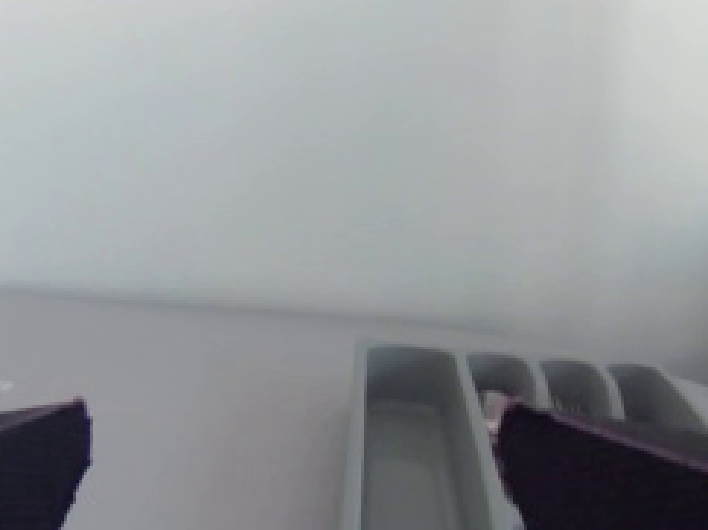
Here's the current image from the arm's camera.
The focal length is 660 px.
Does the gap between the lens and the spot at pixel 342,231 exceed 20 inches? (Y/N)

Y.

I want to know how far the spot at pixel 179,455 is from the camera. (in inches)

18.0 inches.

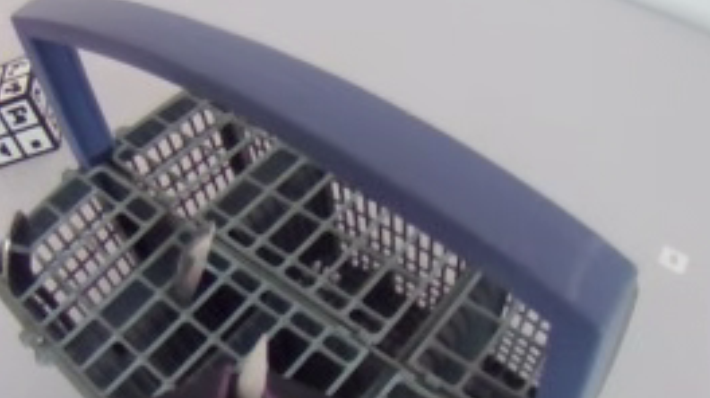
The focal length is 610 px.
Does the gap between the lens and the small marker tag at 673,262 exceed 20 inches? (Y/N)

N.

I want to know how far the basket at 227,256 is from the camera. (in inches)

8.4 inches.

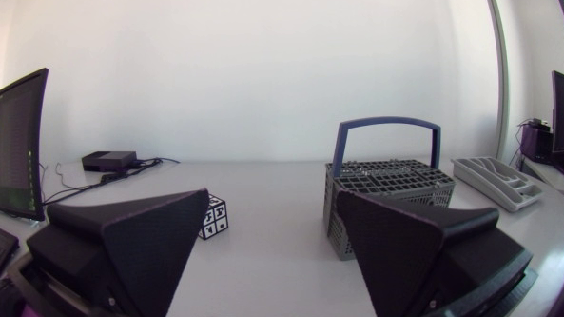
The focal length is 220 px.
Does the gap between the lens and the spot at pixel 217,246 exceed 7 inches? (Y/N)

Y.

I want to know how far the spot at pixel 247,5 is from the camera. (in inches)

25.6 inches.

